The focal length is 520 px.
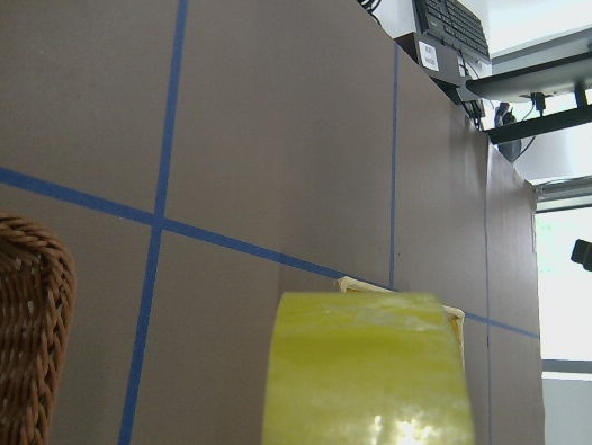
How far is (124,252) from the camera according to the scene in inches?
16.25

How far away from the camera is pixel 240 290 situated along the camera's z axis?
49.9 cm

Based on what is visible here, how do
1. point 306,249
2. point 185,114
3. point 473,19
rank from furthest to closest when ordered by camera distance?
point 473,19, point 306,249, point 185,114

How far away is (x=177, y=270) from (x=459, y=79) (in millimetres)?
891

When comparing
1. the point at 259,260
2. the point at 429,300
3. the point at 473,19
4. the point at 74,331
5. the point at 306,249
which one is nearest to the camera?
the point at 429,300

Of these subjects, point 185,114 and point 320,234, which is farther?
point 320,234

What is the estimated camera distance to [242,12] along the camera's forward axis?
0.571 m

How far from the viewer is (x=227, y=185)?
0.510m

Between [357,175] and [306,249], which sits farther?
[357,175]

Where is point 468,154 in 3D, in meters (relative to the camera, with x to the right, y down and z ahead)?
(0.345, -0.135, 1.029)

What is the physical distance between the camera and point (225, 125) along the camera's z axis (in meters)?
0.521

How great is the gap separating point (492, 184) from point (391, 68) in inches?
16.93

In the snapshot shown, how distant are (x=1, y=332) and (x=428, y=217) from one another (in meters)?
0.664

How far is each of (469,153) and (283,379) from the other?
97.5 centimetres

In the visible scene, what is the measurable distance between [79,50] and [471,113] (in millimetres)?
885

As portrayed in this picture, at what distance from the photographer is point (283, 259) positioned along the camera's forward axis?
0.553 meters

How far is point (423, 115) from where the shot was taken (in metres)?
0.891

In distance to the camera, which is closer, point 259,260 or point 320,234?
point 259,260

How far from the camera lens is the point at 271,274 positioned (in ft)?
1.761

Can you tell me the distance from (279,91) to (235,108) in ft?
0.265

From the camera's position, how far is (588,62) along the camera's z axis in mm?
966

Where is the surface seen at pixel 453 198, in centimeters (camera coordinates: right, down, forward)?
(28.3, -4.3, 93.1)

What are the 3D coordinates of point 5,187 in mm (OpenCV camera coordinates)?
(-192, -23, 354)
